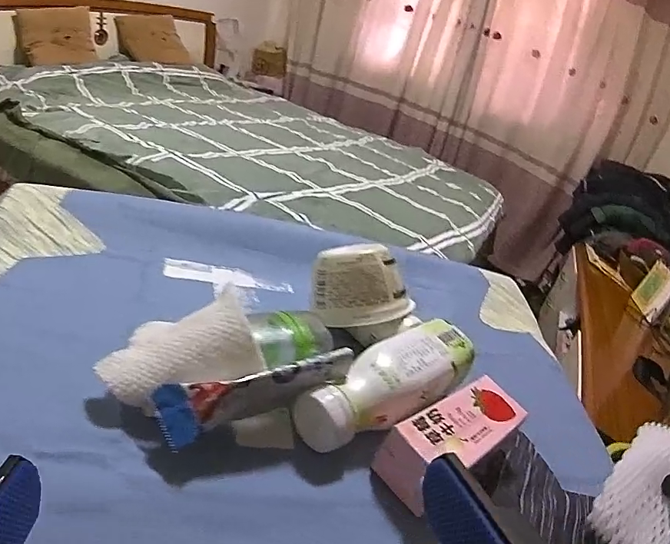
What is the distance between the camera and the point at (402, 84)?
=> About 3157 mm.
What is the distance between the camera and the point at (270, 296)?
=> About 423 mm.
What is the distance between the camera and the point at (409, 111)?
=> About 3185 mm.
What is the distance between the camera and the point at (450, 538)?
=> About 94 mm.
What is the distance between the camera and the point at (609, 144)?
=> About 2682 mm.
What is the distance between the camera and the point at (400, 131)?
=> About 3245 mm.
